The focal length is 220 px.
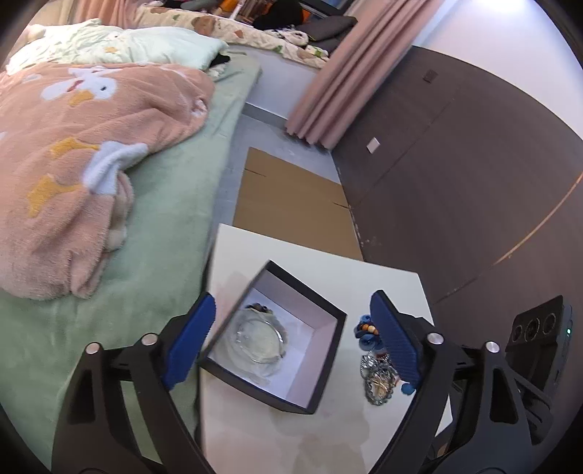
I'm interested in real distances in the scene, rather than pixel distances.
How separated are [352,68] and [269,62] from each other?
1.869 ft

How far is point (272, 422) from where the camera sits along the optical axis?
6.71 inches

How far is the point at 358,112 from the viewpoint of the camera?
145.2 centimetres

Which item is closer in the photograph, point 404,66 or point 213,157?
point 213,157

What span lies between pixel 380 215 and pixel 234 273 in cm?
103.5

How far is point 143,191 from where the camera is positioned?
0.840 feet

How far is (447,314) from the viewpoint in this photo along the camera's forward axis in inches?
25.52

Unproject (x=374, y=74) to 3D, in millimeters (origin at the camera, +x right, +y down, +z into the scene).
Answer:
(579, -1110, 1192)

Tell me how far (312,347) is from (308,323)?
3.4 centimetres

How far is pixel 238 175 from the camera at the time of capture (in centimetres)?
108.3

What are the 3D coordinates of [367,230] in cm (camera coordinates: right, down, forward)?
(42.2, -2.0, 119.5)

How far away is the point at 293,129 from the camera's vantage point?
1517 millimetres

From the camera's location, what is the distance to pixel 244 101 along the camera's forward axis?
2.070 feet

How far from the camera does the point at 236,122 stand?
20.63 inches

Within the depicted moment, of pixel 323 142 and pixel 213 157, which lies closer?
pixel 213 157

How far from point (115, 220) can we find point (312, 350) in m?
0.27

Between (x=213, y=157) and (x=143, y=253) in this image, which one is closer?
(x=143, y=253)
